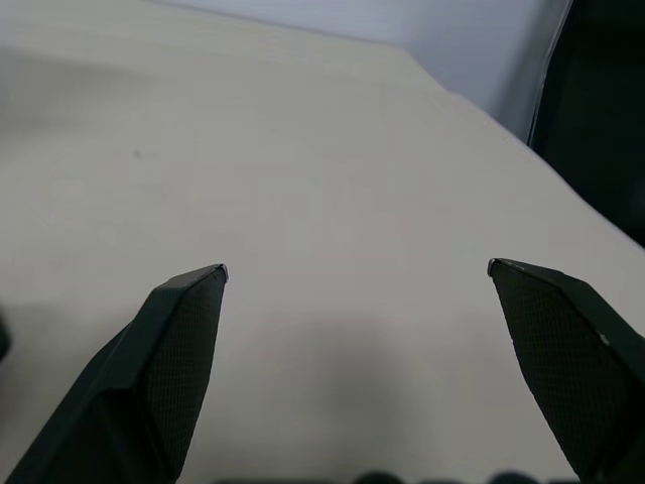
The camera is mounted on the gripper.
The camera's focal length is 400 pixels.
Which is the closer of the two, the spot at pixel (336, 441) or the spot at pixel (594, 390)?
A) the spot at pixel (594, 390)
B) the spot at pixel (336, 441)
A) the spot at pixel (594, 390)
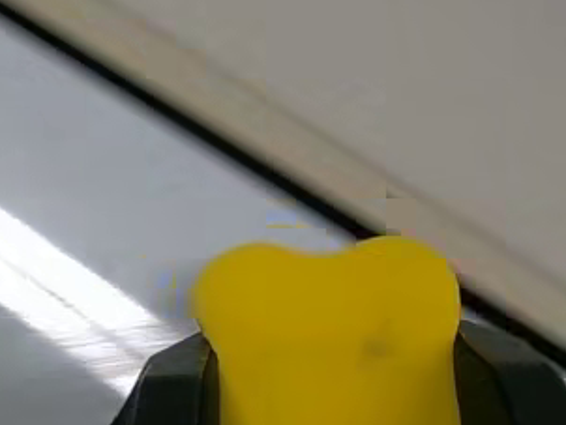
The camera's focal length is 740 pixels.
Which is the closer of the two, the spot at pixel (407, 281) or the spot at pixel (115, 79)?
A) the spot at pixel (115, 79)
B) the spot at pixel (407, 281)
B) the spot at pixel (407, 281)
